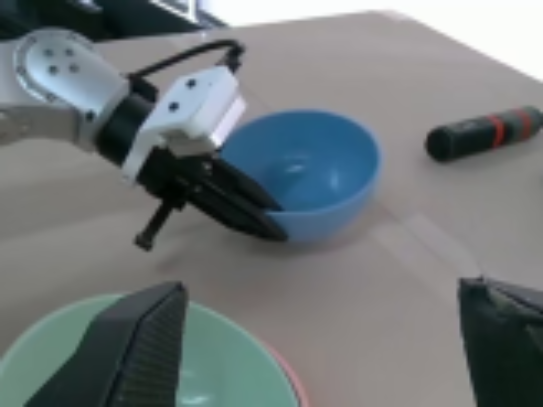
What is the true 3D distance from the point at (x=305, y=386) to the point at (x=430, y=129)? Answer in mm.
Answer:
376
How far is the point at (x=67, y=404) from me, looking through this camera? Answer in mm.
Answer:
62
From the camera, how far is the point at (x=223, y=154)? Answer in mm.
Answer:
442
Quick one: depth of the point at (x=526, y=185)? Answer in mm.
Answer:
515
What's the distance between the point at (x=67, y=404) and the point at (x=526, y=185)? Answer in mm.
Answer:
532
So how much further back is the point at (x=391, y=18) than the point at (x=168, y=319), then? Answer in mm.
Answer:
799
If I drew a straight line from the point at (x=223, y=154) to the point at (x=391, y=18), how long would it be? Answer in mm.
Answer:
573
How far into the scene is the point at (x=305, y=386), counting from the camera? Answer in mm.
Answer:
308
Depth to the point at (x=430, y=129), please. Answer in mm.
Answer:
591
